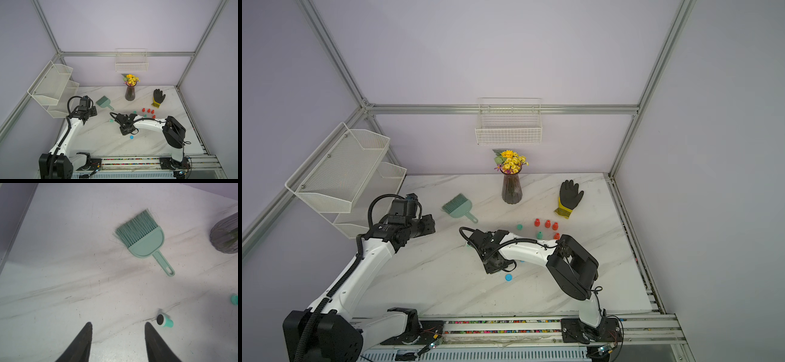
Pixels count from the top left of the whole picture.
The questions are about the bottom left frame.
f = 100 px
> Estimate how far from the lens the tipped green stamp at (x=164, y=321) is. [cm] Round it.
approx. 23 cm
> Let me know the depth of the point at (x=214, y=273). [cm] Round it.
approx. 30 cm
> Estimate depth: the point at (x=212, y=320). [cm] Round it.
approx. 27 cm
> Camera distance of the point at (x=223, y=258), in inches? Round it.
approx. 12 in
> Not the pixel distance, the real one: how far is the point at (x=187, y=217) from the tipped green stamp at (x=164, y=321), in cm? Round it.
approx. 32 cm
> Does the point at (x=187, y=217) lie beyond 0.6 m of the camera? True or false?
false
